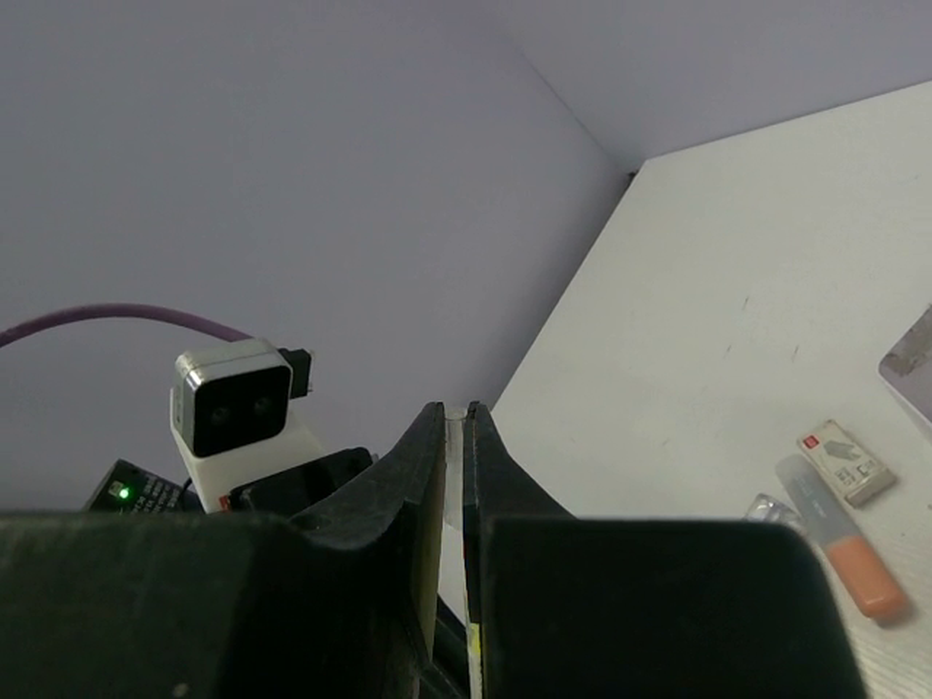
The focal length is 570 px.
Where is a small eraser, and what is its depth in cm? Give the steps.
Location: (842, 462)
Edge pixels: (825, 482), (861, 445)
Size in pixels = sqrt((861 - 825)**2 + (482 - 445)**2) = 52 px
Physical size ~ 3.3 cm
Distance = focal length * physical size / size in pixels = 570 * 3.3 / 52 = 36.2 cm
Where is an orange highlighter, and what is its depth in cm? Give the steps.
Location: (875, 590)
Edge pixels: (786, 459), (892, 616)
Size in pixels = sqrt((892 - 786)**2 + (616 - 459)**2) = 189 px
Physical size ~ 11.5 cm
Distance = focal length * physical size / size in pixels = 570 * 11.5 / 189 = 34.7 cm
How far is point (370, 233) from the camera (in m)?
0.718
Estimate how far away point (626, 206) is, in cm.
82.1
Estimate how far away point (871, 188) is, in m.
0.512
